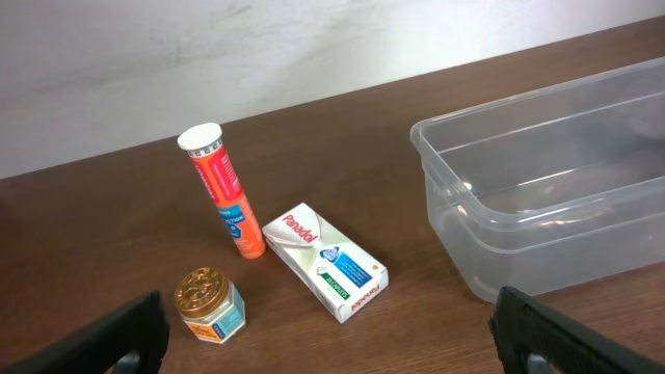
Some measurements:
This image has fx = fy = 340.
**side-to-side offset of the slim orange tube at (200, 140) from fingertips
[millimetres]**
Estimate: 101 mm left.

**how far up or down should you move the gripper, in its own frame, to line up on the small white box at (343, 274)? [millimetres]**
For the arm to point straight at the small white box at (343, 274), its up/down shift in gripper coordinates is 107 mm down.

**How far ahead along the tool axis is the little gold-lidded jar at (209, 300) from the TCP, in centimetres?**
The little gold-lidded jar at (209, 300) is 11.0 cm ahead.

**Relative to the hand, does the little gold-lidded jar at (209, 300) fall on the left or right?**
Left, I think.

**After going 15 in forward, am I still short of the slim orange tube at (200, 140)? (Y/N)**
N

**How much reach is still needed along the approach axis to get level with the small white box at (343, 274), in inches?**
5.5 in.

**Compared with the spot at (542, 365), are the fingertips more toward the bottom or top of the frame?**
The fingertips are closer to the top edge than the spot at (542, 365).

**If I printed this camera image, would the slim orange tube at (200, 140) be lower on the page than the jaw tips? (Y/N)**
N.

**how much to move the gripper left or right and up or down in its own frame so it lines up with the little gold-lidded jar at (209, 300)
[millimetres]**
Aligning the claw with the little gold-lidded jar at (209, 300) in the gripper's frame takes 88 mm left and 106 mm down.

